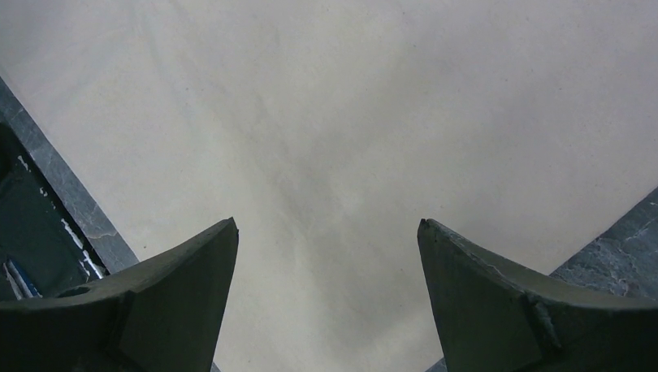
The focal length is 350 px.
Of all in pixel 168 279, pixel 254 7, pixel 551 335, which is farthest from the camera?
pixel 254 7

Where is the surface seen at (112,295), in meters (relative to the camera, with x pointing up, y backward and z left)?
(-0.022, -0.070, 0.043)

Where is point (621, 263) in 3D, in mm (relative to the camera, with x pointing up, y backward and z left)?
(-42, -189, -159)

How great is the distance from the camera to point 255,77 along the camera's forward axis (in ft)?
0.78

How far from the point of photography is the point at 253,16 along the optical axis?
0.24 meters

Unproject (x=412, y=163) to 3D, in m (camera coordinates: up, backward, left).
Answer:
(0.014, -0.214, -0.051)

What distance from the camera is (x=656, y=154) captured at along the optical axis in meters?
0.18

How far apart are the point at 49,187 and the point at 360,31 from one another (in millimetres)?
272

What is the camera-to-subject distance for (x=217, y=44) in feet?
0.81

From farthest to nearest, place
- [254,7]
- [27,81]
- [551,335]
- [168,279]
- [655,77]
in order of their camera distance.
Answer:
1. [27,81]
2. [254,7]
3. [655,77]
4. [168,279]
5. [551,335]

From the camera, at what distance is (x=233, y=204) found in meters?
0.24

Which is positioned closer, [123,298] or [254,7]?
[123,298]

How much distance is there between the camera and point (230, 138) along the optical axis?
0.24 metres

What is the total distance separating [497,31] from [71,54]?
314mm

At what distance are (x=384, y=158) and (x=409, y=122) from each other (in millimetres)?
27

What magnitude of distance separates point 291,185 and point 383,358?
0.407 feet

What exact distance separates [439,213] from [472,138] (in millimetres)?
48

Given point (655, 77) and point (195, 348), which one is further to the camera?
point (655, 77)

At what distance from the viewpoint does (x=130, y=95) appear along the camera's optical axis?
264 mm

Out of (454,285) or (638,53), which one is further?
(638,53)

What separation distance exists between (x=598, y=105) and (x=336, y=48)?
0.15 metres

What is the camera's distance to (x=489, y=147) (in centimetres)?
20.4

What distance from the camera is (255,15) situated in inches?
9.39
